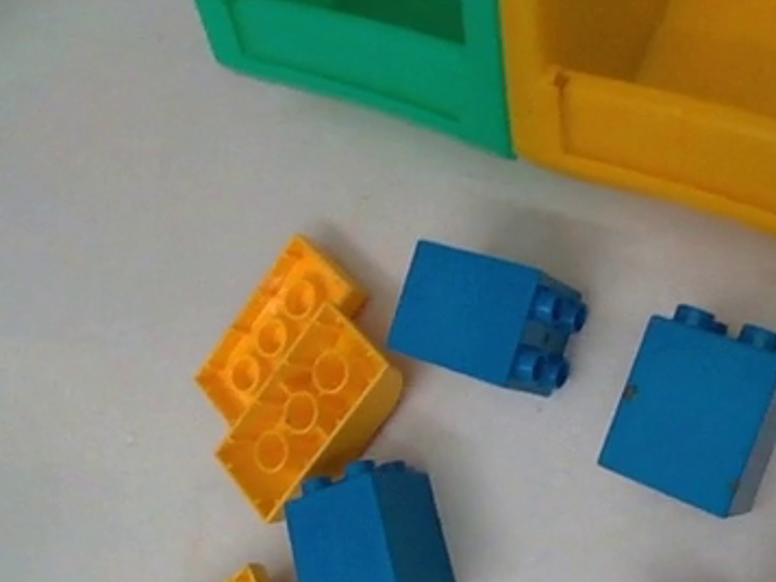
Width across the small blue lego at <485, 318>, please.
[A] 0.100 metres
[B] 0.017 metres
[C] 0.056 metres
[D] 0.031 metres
D
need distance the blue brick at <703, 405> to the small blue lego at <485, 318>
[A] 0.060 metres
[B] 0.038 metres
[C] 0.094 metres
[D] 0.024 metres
A
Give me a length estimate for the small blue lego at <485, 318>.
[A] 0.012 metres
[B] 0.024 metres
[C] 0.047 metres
C
